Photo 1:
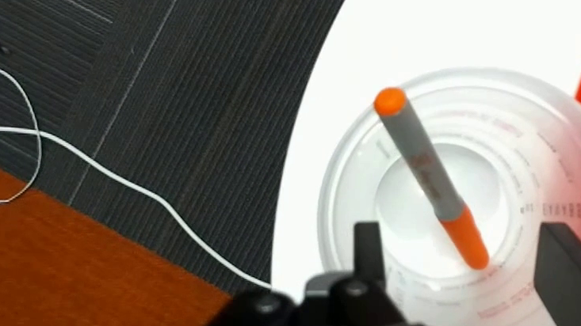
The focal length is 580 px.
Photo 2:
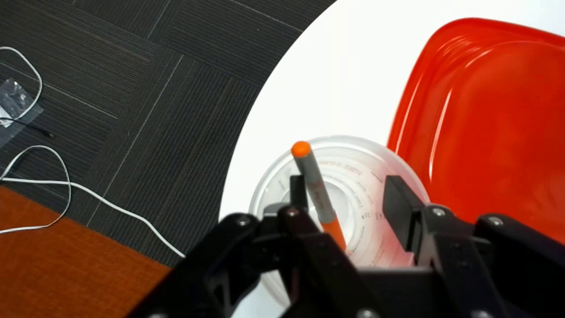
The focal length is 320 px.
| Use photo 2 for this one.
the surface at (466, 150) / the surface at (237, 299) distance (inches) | 8.8 |
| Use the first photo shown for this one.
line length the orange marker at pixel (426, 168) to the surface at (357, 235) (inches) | 1.7 |
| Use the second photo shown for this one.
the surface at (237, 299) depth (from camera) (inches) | 4.4 |
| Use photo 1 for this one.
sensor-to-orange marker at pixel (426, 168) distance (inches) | 7.2 |
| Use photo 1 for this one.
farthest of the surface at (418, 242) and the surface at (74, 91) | surface at (74, 91) |
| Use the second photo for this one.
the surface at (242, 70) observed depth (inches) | 41.4 |
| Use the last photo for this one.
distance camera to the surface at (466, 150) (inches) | 10.1 |
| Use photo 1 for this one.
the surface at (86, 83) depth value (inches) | 43.7 |
